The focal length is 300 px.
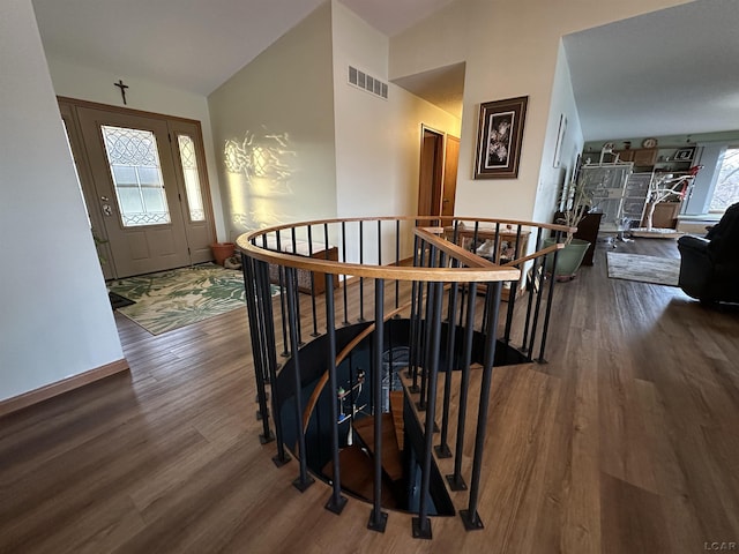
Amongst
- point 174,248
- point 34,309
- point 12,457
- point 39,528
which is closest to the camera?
point 39,528

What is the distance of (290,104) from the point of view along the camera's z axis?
3.63 m

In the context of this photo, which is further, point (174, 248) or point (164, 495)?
point (174, 248)

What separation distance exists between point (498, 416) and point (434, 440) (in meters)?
0.38

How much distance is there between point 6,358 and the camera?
1590 mm

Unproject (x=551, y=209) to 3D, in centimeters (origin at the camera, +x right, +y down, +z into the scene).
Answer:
(267, -99, 435)

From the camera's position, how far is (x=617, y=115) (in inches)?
219

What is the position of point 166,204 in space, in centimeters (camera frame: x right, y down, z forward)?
(-300, -107, 439)

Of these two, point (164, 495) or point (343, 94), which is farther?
point (343, 94)

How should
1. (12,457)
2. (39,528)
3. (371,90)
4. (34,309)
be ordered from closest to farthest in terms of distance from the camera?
1. (39,528)
2. (12,457)
3. (34,309)
4. (371,90)

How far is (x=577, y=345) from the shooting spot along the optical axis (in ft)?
7.24

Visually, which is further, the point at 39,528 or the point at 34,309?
the point at 34,309

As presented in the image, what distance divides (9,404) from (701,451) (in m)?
3.42

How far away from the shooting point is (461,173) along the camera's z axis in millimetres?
3438

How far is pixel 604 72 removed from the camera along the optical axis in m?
3.50

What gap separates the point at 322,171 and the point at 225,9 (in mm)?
1749

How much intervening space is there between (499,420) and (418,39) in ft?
13.3

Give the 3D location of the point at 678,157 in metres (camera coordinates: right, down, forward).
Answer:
(8.00, -3.09, 7.68)

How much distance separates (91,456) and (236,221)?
410cm

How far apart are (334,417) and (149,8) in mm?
4029

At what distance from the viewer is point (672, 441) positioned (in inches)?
53.6

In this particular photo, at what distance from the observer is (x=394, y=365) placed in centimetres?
357

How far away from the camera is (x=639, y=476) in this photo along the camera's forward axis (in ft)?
3.93
